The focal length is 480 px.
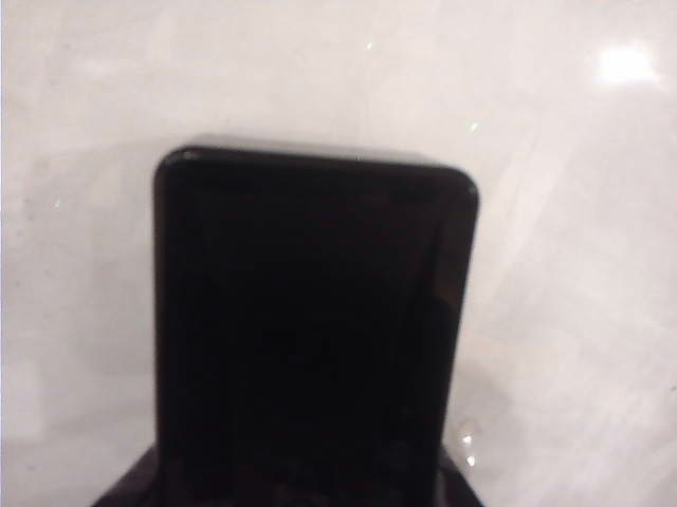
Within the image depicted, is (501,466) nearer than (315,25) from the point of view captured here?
No

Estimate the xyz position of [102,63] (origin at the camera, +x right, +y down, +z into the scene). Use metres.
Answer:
(-0.040, -0.031, 0.079)

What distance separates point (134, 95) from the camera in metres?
0.080

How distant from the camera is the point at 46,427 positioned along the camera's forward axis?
0.097 meters

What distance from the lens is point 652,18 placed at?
0.084 meters

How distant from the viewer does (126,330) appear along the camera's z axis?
9.2cm

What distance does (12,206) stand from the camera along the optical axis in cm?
8.4

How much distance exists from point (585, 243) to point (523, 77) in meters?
0.035

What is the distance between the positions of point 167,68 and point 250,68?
0.013 m

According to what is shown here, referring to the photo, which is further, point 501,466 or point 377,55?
point 501,466

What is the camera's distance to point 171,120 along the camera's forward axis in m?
0.082

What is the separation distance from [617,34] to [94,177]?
9.4 centimetres

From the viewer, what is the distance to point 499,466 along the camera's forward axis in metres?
0.111

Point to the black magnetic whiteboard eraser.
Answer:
(312, 326)

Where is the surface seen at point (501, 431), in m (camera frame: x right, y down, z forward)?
(0.035, 0.040, 0.108)

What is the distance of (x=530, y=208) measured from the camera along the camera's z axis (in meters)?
0.092

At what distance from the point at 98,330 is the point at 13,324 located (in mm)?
15
